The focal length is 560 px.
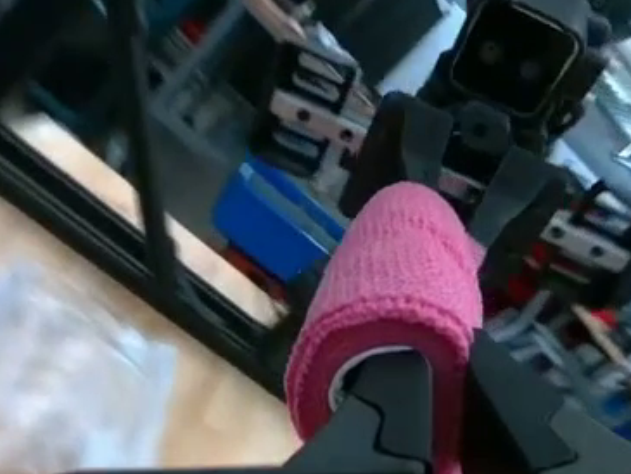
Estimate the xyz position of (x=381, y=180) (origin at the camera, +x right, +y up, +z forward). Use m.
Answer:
(0.027, 0.023, 0.226)

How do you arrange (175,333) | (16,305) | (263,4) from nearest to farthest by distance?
(16,305) < (175,333) < (263,4)

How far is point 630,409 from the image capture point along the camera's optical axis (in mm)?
2976

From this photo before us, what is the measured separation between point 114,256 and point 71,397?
0.170m

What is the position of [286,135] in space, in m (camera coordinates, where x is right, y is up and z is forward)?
(-0.012, 0.045, 0.256)

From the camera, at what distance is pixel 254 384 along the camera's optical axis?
59.1 centimetres

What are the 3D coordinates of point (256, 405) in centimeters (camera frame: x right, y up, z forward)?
(-5.7, -17.0, 56.9)

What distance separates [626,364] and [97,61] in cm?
304.5

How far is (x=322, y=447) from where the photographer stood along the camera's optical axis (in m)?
0.062

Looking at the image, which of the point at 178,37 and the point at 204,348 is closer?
the point at 204,348

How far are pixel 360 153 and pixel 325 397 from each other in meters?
0.149

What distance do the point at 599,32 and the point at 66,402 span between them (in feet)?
1.320

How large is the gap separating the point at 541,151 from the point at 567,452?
200 mm

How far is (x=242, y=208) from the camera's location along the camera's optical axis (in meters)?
1.952

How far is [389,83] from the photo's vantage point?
4156mm

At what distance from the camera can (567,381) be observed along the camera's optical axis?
342.9cm

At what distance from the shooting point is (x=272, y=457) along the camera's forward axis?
0.526 metres

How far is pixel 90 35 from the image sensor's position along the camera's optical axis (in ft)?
7.087

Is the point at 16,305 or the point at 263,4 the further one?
the point at 263,4

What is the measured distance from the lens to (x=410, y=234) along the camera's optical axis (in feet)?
0.390

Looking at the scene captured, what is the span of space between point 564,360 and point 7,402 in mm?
3605

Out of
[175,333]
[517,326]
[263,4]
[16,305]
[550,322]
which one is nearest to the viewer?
[16,305]

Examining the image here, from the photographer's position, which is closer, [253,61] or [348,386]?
[348,386]
